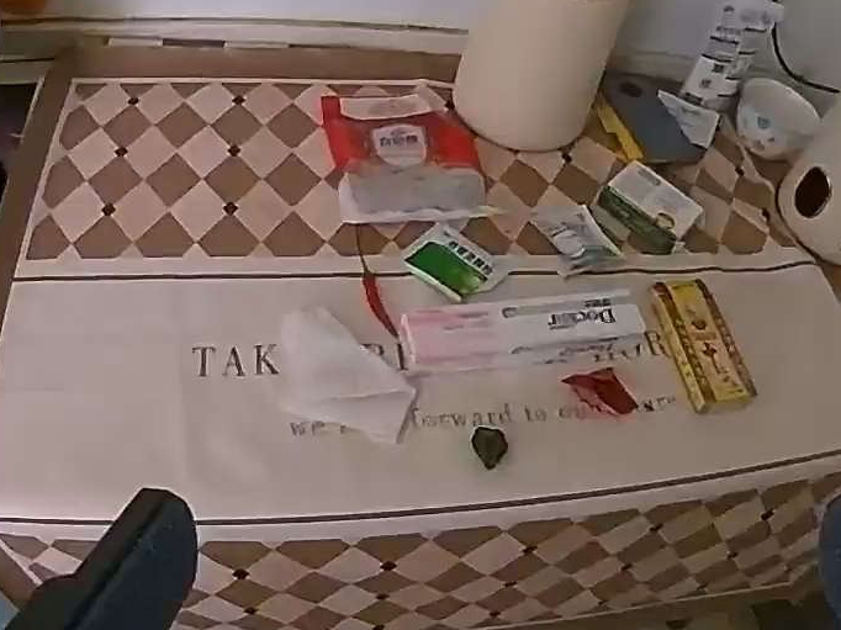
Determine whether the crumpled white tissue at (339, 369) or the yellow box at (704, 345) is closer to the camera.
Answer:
That would be the crumpled white tissue.
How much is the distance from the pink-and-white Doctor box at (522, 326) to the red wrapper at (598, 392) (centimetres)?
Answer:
approx 9.0 centimetres
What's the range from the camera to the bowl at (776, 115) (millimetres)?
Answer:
Maybe 903 millimetres.
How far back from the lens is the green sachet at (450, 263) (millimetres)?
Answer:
About 691 millimetres from the camera.
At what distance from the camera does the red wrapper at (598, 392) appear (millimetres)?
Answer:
It's 633 millimetres away.
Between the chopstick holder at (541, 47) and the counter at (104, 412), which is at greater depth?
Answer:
Farther: the chopstick holder
